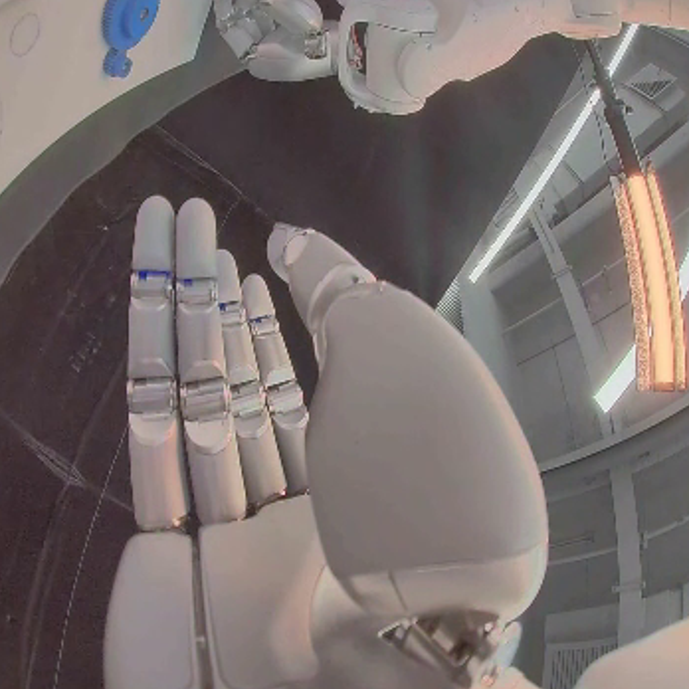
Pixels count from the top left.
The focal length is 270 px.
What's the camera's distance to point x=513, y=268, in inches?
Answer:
I'd say 109.0 in.
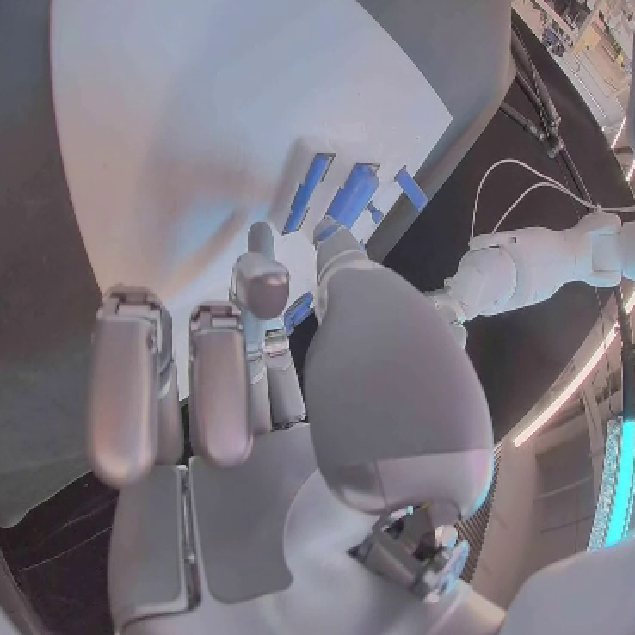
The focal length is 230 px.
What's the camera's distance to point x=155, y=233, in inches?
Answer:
I'd say 3.6 in.
